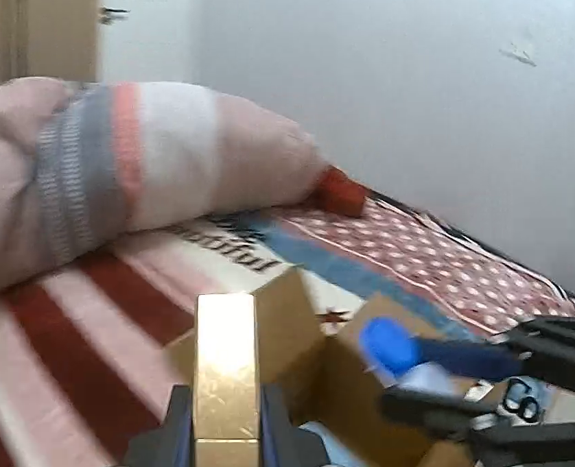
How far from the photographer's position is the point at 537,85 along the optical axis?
1.55 metres

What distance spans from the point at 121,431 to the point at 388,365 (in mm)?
305

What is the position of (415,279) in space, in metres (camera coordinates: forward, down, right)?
(0.690, 0.073, 0.218)

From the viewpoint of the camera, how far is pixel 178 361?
0.25 m

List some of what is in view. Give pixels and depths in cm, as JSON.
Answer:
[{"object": "long gold-coloured rectangular box", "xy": [228, 441], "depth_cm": 9.7}]

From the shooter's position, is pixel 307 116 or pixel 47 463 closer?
pixel 47 463

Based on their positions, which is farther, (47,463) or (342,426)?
(342,426)

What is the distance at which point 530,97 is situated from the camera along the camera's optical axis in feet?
5.22

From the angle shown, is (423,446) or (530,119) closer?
(423,446)

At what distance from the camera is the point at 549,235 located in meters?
1.70

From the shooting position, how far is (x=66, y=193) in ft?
1.82

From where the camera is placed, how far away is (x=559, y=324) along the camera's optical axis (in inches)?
7.61

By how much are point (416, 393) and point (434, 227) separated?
0.79 metres

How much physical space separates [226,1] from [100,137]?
2.45 meters

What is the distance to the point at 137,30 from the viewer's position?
8.076 ft

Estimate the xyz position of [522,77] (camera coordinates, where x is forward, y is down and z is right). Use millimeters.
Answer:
(1587, -717, 1065)

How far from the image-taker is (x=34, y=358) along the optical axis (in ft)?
1.40

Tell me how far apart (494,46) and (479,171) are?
0.60m
